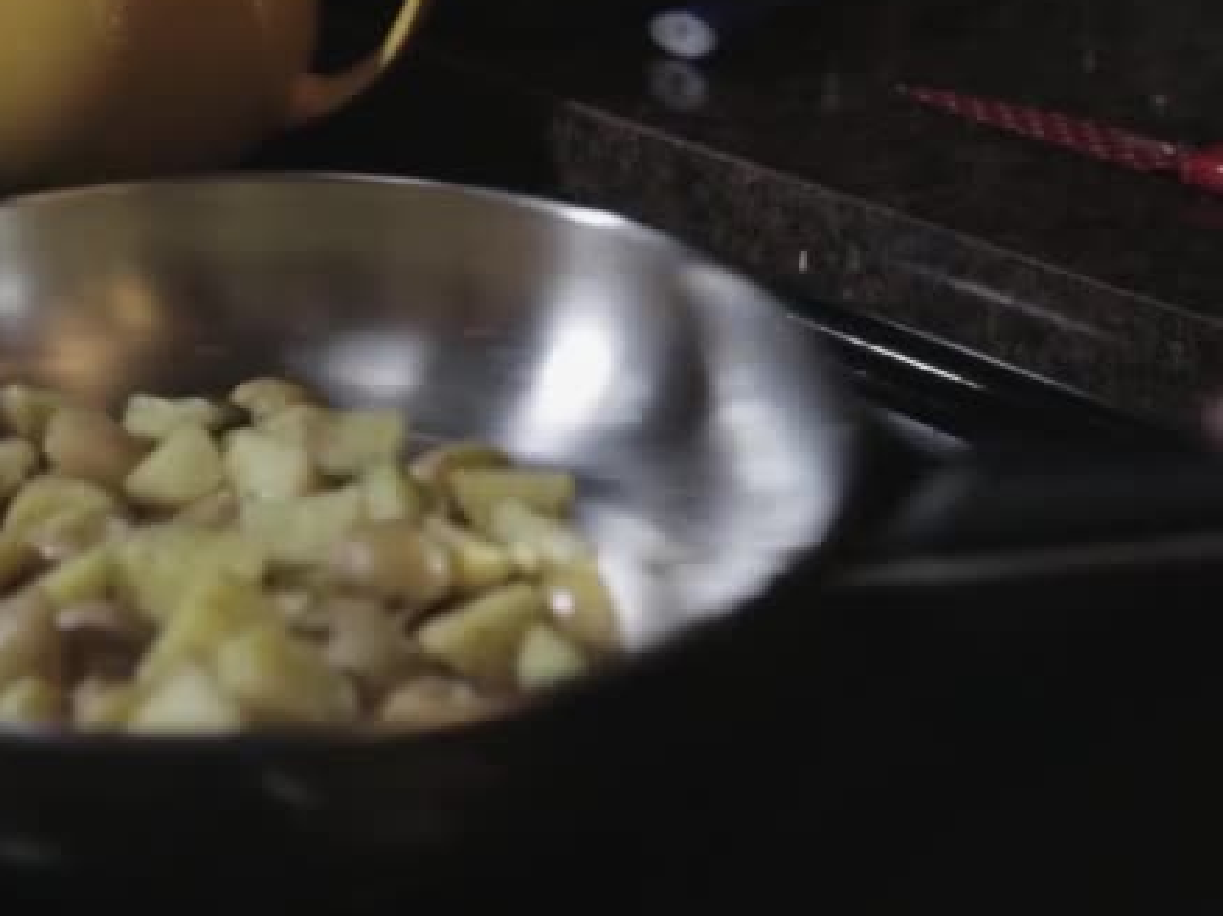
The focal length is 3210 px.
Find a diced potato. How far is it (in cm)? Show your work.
Position in the image: (182, 562)
Edge pixels: (115, 573), (261, 548)
Size in pixels = √((261 - 115)² + (573 - 548)²) = 148 px
Physical size ≈ 2.9 cm
Distance from the camera = focal length · physical size / size in pixels = 3210 · 2.9 / 148 = 62.9 cm
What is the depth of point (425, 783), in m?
0.536
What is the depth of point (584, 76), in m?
0.853
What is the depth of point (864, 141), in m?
0.802
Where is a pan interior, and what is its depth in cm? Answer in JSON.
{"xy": [227, 311], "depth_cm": 72.9}
